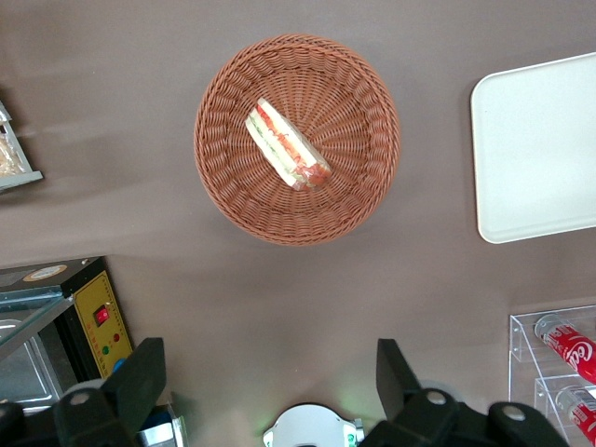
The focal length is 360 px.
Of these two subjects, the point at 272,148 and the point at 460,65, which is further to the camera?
the point at 460,65

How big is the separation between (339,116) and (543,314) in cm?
50.4

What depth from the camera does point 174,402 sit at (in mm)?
724

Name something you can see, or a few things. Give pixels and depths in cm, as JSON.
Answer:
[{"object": "basket", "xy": [345, 102], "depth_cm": 53.2}, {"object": "tray", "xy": [540, 150], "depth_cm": 55.7}, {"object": "sandwich", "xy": [287, 147], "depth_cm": 46.7}]

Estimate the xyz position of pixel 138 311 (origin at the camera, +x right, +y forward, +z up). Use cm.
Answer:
(-30.0, 66.4, -15.3)

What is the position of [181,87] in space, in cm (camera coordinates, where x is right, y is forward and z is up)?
(-18.1, 54.6, 21.5)

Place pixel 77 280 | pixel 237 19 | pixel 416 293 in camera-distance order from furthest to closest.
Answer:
pixel 416 293
pixel 77 280
pixel 237 19

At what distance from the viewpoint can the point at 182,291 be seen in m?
0.65

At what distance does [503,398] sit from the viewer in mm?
699

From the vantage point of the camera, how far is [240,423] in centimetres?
73.4

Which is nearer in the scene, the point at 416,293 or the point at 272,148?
the point at 272,148

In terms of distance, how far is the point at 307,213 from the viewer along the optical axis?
1.916 feet

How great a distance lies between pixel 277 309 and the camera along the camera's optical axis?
0.66 meters

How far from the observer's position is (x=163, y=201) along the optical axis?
23.65 inches

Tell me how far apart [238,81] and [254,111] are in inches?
1.80

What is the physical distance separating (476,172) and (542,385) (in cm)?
43.9

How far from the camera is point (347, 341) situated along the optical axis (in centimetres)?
67.0

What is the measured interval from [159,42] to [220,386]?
61.6cm
